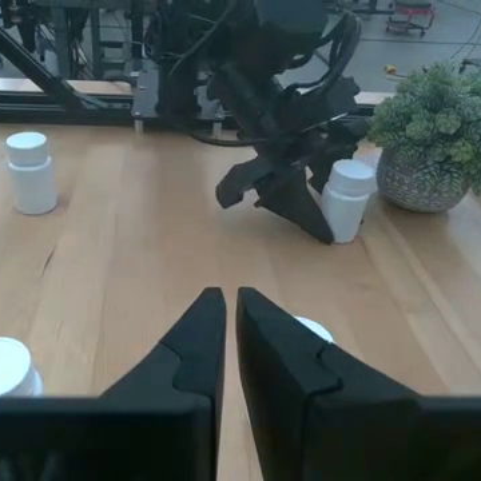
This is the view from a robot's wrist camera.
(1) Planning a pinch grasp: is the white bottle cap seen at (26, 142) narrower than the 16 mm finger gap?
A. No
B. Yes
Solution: A.
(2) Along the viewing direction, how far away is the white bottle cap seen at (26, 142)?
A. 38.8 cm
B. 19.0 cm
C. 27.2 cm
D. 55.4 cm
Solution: A.
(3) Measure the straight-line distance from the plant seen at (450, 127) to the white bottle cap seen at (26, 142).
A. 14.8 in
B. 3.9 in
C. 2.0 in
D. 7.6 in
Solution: A.
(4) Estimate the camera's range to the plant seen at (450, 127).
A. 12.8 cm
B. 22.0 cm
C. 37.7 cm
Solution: C.
